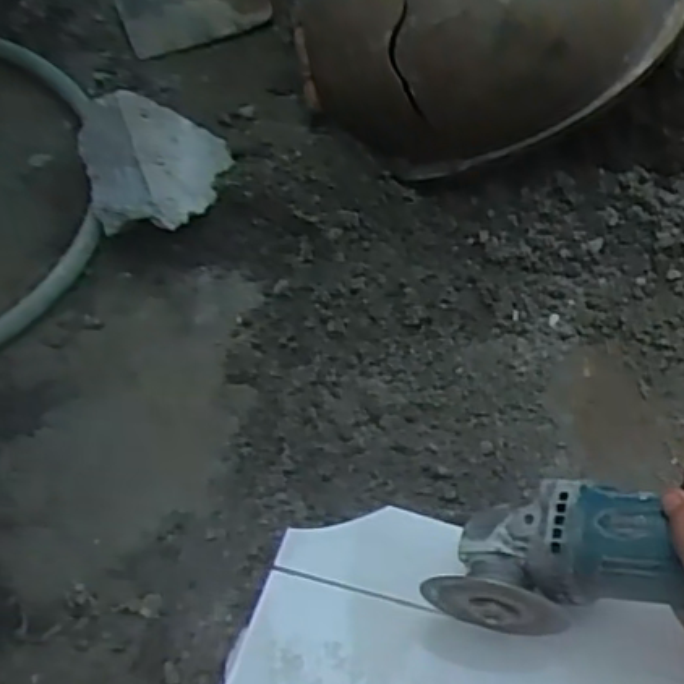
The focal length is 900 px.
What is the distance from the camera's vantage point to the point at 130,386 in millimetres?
779

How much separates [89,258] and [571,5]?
0.467m

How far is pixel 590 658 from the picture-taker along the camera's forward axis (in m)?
0.557

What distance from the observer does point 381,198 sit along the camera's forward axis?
0.837 metres

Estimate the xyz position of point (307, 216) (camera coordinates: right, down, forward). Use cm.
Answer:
(-3.1, -11.4, 82.2)

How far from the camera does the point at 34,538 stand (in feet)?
2.319

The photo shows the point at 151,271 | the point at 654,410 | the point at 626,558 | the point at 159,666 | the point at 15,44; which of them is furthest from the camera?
the point at 15,44

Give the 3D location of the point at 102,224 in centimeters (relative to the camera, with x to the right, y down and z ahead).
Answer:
(-21.5, -10.6, 82.7)

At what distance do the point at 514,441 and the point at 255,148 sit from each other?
38.9 centimetres

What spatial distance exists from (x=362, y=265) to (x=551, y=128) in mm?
201

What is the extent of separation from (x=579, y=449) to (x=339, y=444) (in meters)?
0.201

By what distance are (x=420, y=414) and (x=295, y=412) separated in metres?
0.105

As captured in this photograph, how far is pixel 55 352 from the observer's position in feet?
2.594

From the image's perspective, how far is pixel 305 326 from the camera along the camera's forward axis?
0.772m

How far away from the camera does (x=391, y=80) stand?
0.752 m

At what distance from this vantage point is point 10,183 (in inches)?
34.56

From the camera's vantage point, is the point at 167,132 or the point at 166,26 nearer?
the point at 167,132

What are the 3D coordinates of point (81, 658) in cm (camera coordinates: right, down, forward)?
(-18.4, 22.4, 64.7)

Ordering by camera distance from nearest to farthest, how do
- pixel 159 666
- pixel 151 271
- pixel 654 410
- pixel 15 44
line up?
pixel 159 666
pixel 654 410
pixel 151 271
pixel 15 44

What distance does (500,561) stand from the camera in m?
0.534

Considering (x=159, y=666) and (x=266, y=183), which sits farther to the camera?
(x=266, y=183)

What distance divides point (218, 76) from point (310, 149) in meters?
0.174

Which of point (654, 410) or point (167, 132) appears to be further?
point (167, 132)
